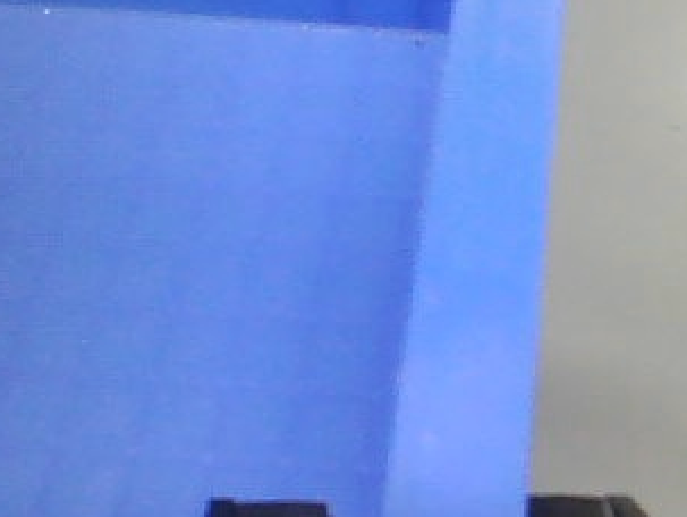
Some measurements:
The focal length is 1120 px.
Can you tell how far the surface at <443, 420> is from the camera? Close to 116 millimetres.
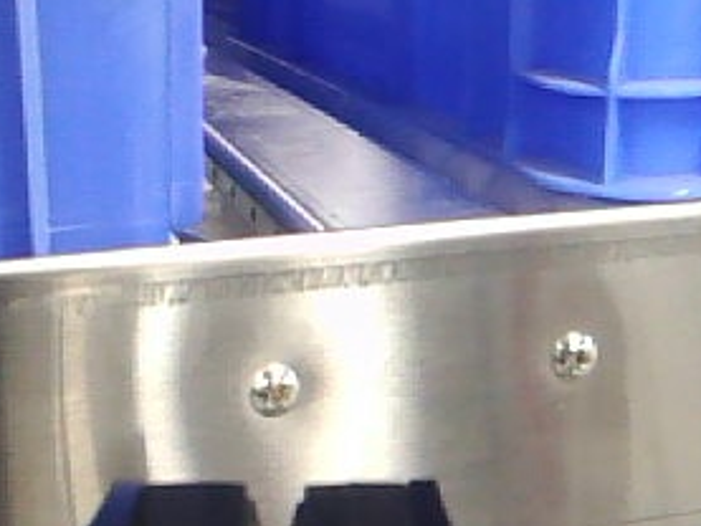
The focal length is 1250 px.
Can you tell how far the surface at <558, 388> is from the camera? Close to 259 millimetres.
